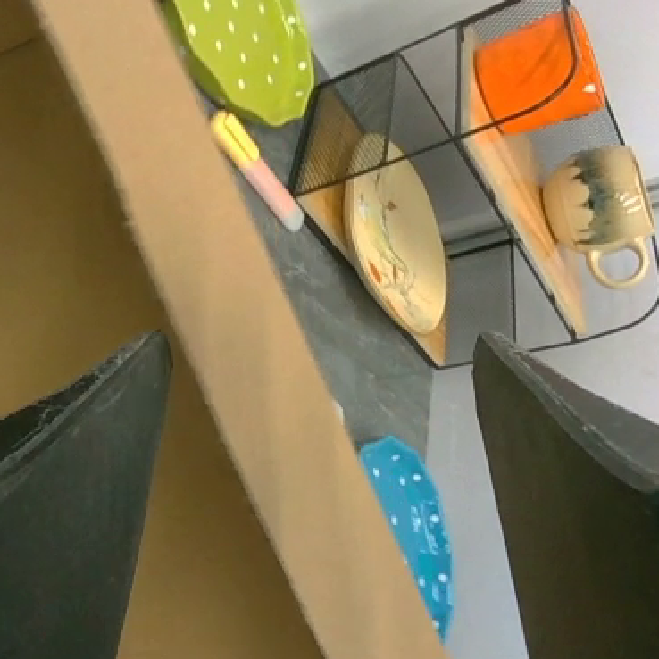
In the pointing direction, the distance still to close between the jaws and the box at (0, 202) is 7.5 centimeters.
The box lies to the gripper's left.
